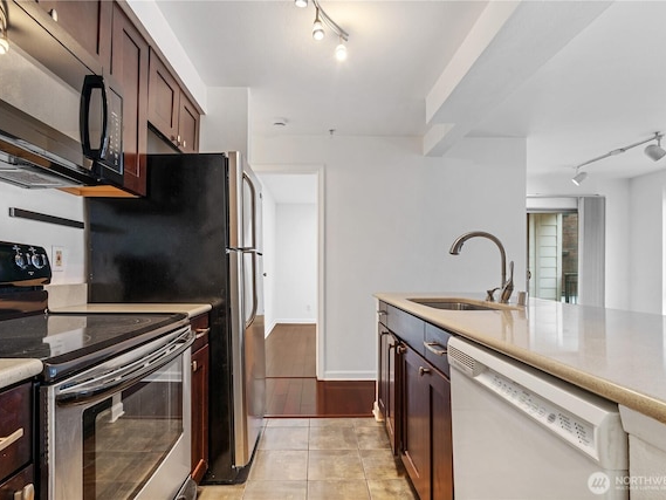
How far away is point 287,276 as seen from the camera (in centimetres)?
696

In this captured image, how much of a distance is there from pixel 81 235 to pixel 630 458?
2063 millimetres

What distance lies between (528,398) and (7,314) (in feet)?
5.25

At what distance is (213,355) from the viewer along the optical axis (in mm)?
1848

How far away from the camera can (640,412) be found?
55cm

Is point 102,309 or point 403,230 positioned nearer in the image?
point 102,309

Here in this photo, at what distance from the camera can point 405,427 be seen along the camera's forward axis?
181 centimetres

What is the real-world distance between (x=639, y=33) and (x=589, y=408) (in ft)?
7.73

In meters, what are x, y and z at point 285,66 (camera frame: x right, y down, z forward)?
(-0.30, -1.16, 2.37)

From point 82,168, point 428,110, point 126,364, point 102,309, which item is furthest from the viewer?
point 428,110

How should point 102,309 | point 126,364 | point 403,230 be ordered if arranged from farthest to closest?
point 403,230, point 102,309, point 126,364

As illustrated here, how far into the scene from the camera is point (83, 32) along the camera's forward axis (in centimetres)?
131

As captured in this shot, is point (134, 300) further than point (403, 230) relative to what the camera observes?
No

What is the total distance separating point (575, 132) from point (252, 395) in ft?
12.2

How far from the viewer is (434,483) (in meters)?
1.35

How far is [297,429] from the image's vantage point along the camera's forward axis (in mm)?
2478

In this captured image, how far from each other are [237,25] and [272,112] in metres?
1.19

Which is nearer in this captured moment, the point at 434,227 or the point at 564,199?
the point at 434,227

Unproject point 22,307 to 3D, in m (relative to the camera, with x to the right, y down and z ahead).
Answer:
(-1.13, 0.21, 1.34)

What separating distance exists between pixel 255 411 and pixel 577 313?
5.55 ft

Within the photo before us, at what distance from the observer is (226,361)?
6.07ft

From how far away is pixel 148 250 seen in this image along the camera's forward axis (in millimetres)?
1825

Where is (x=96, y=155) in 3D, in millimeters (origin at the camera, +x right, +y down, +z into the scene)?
(-810, -325, 1264)
